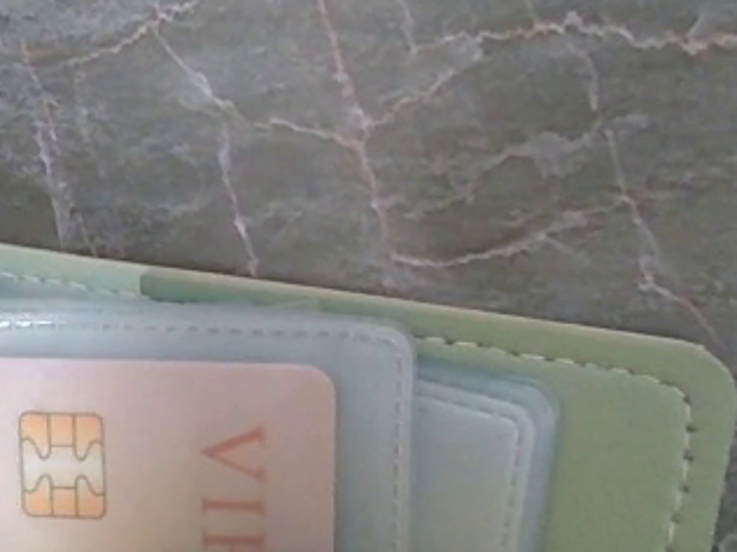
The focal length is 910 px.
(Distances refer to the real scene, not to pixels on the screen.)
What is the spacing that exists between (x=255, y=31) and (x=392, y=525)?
5.1 cm

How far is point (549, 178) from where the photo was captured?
0.09 meters

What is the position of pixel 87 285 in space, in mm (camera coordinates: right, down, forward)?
(-31, 1, 99)

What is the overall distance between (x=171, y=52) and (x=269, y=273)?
0.03m

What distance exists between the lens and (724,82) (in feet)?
0.27

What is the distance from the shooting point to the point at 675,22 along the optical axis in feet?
0.27

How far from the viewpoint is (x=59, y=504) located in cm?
9.0

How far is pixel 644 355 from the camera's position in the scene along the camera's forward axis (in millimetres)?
87

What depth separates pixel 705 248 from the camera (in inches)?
3.33

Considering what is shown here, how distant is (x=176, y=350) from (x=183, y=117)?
0.02m

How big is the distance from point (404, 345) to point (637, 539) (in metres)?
0.03

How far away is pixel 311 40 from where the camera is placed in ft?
0.29

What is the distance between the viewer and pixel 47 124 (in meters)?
0.10

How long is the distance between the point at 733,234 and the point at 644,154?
0.41 inches

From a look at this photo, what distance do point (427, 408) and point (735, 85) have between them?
40 millimetres

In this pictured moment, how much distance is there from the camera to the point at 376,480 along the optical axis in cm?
8.9

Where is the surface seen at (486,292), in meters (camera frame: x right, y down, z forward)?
(0.011, 0.002, 0.090)

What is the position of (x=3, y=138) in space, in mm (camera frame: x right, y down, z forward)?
(-41, -16, 99)
